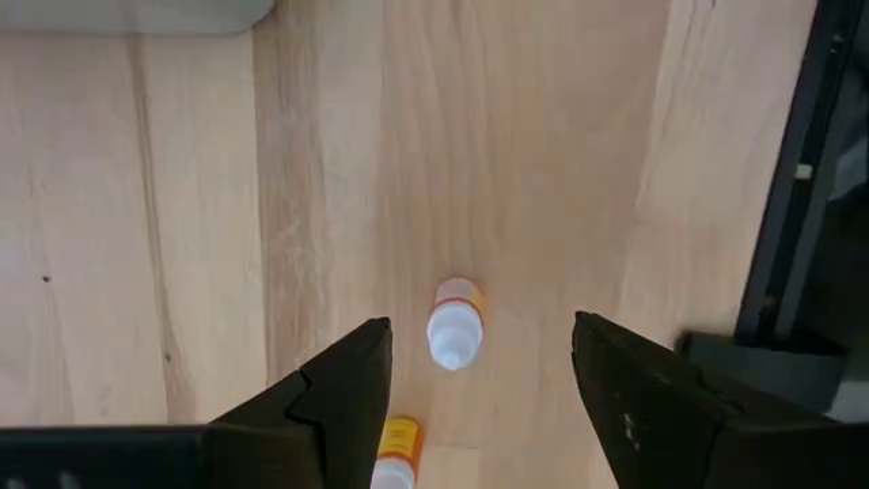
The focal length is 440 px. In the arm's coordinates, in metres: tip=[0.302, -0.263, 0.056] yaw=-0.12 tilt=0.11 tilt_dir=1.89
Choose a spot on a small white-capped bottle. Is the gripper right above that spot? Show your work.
Small white-capped bottle: pixel (456, 311)
Spot straight below the gripper: (472, 262)
Gap right in the picture ~ -0.005 m
Gap up in the picture ~ -0.007 m
Picture right, in the arm's axes = (cos(yaw), sin(yaw)) = (cos(-0.12), sin(-0.12)) = (0.993, -0.120)
Picture up, in the arm's axes = (-sin(yaw), cos(yaw)) = (0.120, 0.993)
Move = gap right * picture right + gap up * picture up = -0.005 * (0.993, -0.120) + (-0.007) * (0.120, 0.993) = (-0.006, -0.006) m
Goal = tip + move = (0.302, -0.263) + (-0.006, -0.006) = (0.296, -0.269) m
Distance to move = sqrt((-0.006)**2 + (-0.006)**2) = 0.008 m
Lined up (within 0.02 m)? 0.008 < 0.02, so yes
